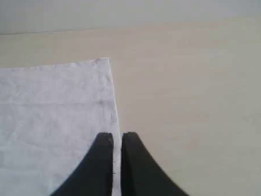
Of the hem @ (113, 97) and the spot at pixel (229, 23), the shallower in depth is the hem @ (113, 97).
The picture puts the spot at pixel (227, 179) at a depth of 32.9 centimetres.
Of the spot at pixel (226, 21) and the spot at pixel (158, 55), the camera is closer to the spot at pixel (158, 55).
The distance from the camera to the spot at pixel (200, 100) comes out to 43.7 centimetres.
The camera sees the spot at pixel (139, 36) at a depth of 62.3 centimetres.
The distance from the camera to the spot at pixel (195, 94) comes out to 44.9 centimetres.
